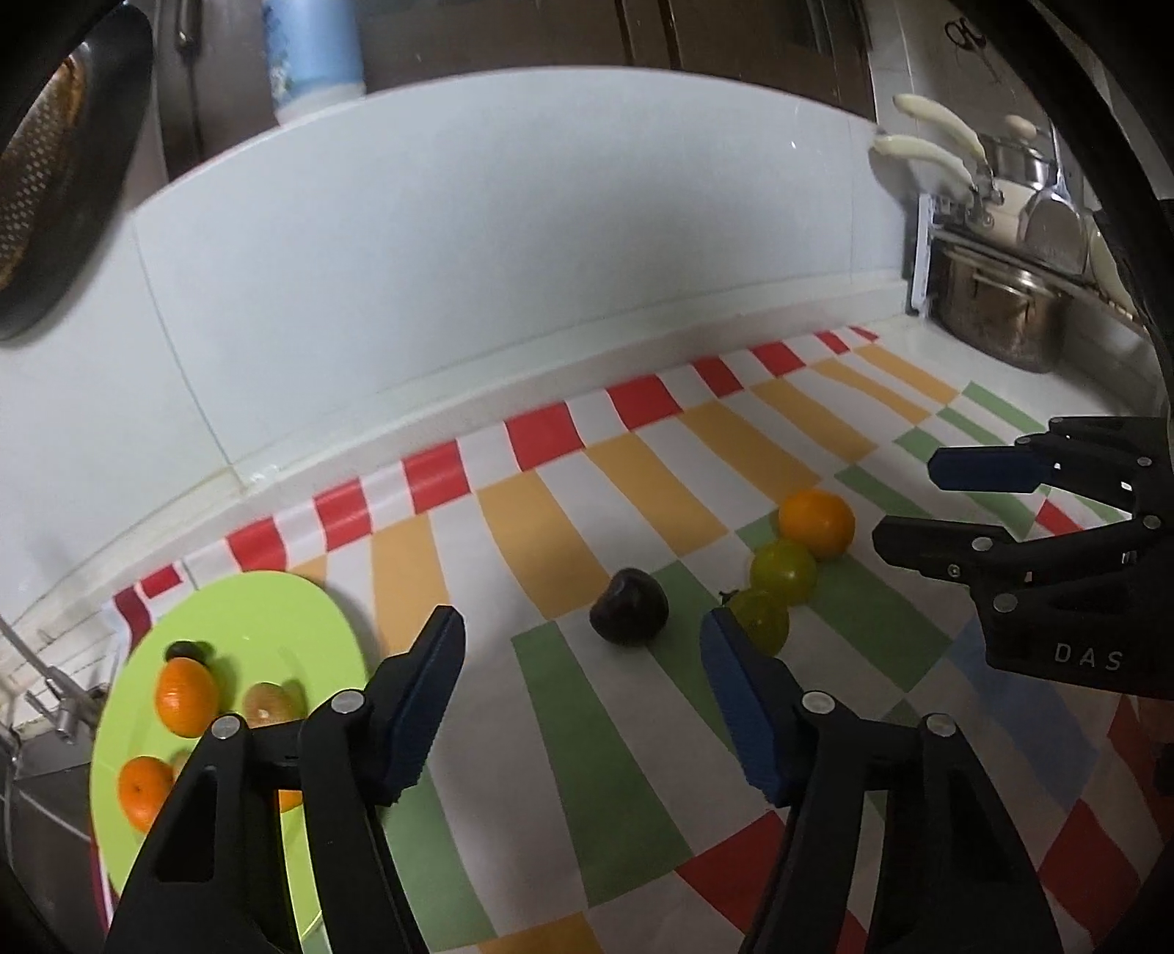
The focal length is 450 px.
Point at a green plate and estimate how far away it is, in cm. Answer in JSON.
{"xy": [243, 610], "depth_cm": 19.4}
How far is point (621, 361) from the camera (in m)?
0.307
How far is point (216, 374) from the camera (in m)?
0.197
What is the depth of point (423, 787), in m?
0.135
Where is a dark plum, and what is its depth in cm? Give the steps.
Location: (629, 606)
Endpoints: (610, 642), (654, 578)
Span in the image = √((654 - 610)² + (642 - 578)²) = 78 px
Physical span ≈ 3.0 cm
Depth = focal length × physical span / span in the image = 450 × 3.0 / 78 = 17.3 cm
